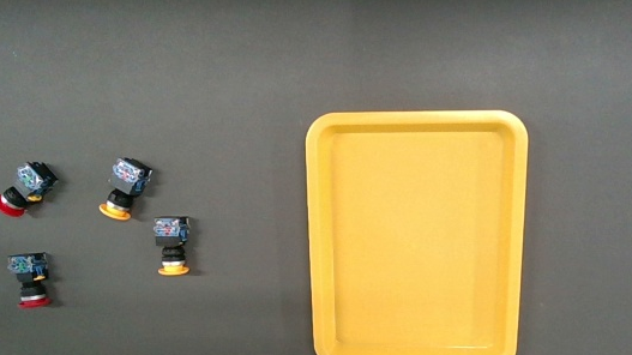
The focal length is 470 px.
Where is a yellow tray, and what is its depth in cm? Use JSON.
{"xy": [416, 192], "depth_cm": 59.5}
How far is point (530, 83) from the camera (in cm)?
55.6
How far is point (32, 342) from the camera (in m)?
0.70
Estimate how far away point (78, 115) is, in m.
0.62
